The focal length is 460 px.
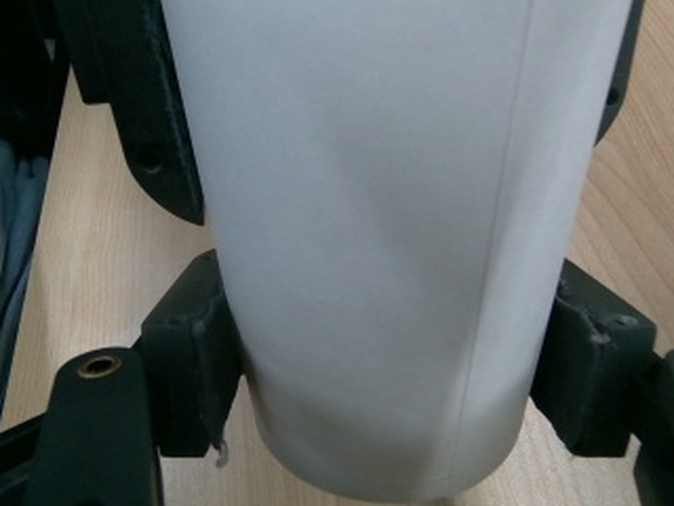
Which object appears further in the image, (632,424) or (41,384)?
(41,384)

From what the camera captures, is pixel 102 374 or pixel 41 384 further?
pixel 41 384

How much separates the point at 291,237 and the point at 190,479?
0.125 meters

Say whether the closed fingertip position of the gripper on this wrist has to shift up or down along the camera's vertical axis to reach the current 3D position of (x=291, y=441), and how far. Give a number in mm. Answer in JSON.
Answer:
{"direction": "down", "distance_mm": 27}

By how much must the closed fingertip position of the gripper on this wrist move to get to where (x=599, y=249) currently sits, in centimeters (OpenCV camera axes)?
(9.1, -0.8, 6.1)

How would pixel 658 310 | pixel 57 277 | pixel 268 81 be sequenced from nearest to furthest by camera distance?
pixel 268 81
pixel 658 310
pixel 57 277

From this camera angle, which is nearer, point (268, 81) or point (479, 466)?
point (268, 81)

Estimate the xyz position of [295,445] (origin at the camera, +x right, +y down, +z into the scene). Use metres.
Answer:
(-0.007, 0.034, 0.081)

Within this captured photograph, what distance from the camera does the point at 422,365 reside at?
0.065m

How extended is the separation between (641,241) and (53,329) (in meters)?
0.231

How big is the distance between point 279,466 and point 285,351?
0.096 metres

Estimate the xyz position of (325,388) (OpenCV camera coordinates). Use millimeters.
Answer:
(-2, 21, 70)

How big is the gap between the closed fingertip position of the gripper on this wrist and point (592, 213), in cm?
11.7

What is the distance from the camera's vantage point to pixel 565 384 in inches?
2.98

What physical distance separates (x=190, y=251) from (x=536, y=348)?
15.1 cm

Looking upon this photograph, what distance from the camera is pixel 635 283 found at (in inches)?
6.50

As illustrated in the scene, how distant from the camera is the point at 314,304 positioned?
0.062 metres

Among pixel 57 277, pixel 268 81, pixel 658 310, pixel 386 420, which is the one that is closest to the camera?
pixel 268 81

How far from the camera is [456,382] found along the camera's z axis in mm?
67

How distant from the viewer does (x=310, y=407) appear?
73 mm

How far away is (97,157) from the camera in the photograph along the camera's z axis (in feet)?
0.738

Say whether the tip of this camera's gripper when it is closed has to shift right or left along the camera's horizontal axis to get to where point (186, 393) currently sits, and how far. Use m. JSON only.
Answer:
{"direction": "left", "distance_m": 0.032}

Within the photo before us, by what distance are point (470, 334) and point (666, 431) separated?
0.029m

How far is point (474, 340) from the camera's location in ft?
0.211

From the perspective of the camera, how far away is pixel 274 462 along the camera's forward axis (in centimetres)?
14.8

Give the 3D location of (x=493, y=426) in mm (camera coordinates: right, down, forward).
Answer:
(26, 29, 76)
